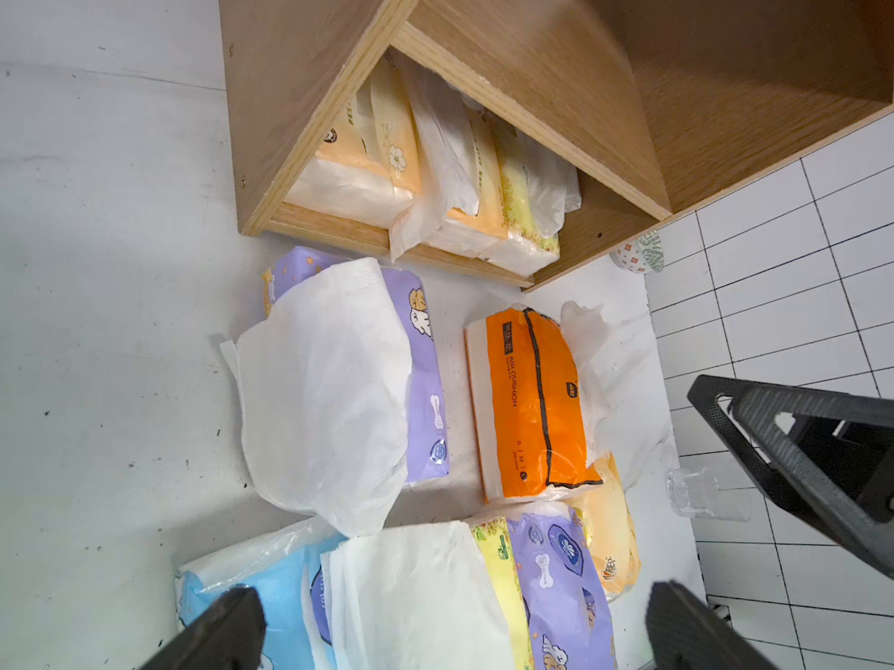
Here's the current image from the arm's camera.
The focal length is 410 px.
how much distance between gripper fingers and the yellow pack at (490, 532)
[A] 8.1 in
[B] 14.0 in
[A] 8.1 in
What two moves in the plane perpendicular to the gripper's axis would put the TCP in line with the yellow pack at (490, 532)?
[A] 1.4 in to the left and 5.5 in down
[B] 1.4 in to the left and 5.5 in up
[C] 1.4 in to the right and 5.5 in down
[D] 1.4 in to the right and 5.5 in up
[C] 1.4 in to the right and 5.5 in down
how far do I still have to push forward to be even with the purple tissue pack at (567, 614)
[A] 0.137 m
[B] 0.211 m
[A] 0.137 m
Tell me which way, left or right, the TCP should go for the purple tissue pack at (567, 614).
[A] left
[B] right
[B] right
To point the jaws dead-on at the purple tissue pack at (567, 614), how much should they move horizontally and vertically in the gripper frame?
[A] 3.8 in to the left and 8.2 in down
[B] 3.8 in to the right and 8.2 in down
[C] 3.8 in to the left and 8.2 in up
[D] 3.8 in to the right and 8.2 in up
[B] 3.8 in to the right and 8.2 in down
